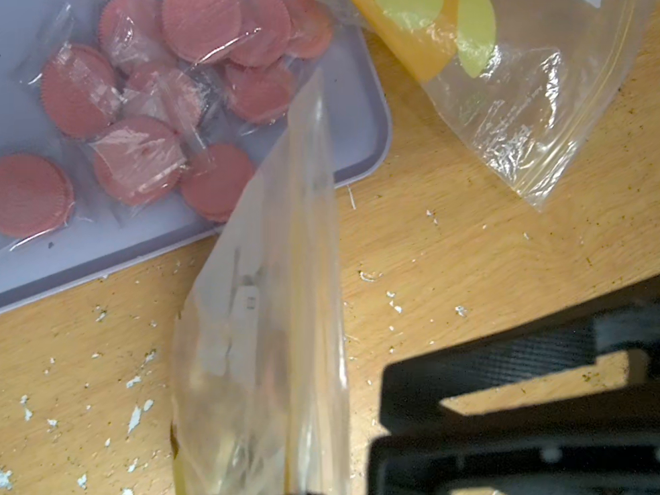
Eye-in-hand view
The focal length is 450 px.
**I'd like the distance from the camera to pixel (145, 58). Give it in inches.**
9.7in

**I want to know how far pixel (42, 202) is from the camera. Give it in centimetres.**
23.3cm

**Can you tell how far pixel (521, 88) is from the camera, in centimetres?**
29.2cm

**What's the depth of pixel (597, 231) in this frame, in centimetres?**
36.4cm

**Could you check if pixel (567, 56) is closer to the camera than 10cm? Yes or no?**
No

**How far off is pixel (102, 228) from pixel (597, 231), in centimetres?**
35.2cm

